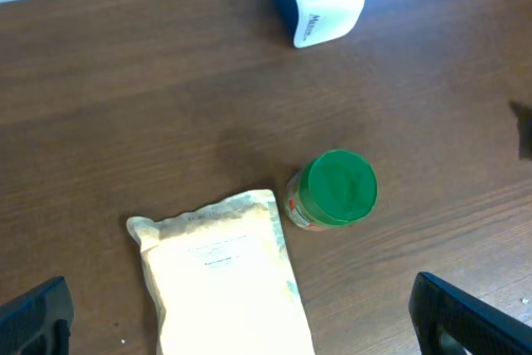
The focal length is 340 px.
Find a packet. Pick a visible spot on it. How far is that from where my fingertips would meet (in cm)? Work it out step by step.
Where the fingertips would meet: pixel (239, 294), depth ≈ 9.5 cm
Packet: pixel (217, 268), depth ≈ 32.5 cm
Forward = object depth - fingertip depth = 32.5 - 9.5 = 23.0 cm
Right of the fingertips ≈ -2.3 cm
Down from the fingertips ≈ 5.7 cm
Total distance = sqrt(forward^2 + right^2 + down^2) = sqrt(23.0^2 + (-2.3)^2 + 5.7^2) = 23.8 cm
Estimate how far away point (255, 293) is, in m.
0.33
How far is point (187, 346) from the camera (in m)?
0.30
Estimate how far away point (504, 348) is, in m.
0.06
